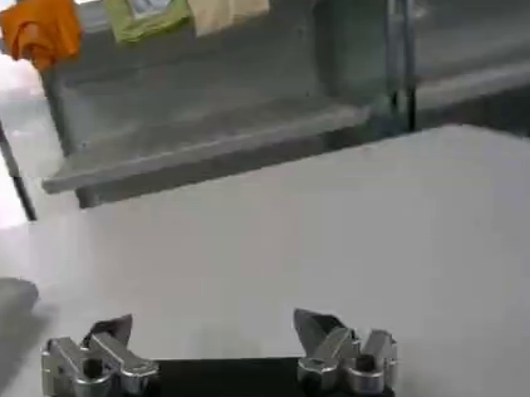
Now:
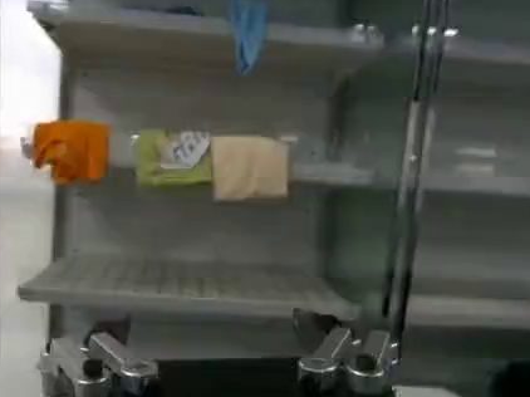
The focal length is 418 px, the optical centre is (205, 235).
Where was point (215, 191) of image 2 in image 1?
[196, 28]
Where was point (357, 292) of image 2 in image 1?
[363, 93]
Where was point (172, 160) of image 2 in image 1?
[144, 7]
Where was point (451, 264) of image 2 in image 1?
[461, 45]
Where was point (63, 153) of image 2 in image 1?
[35, 36]
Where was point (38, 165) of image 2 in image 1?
[15, 57]
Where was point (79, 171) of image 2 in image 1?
[56, 48]
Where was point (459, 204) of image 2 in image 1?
out of view
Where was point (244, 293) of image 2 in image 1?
[253, 128]
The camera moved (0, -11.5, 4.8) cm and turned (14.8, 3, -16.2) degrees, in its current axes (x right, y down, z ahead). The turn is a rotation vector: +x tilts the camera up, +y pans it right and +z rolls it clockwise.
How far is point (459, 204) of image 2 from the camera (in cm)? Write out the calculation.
Same point in image 1: out of view, so can't triangulate
Depth: about 146.5 cm
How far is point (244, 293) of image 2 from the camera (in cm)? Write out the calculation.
Same point in image 1: (253, 128)
Lens distortion: small
Corrected for the turn = (253, 128) rotated by (-14.8, -3, 16.2) degrees = (242, 251)
Parallax in y = 251 - 293 = -42 px
Pixels from centre = 251 - 235 = 16 px
Depth = (focal length * move down - pixels from centre * move ahead) / parallax = (418 * (-11.5) - 16 * 4.8) / (-42) = (-4807 - 76.8) / (-42) = -4883.8 / (-42) = 116.3 cm
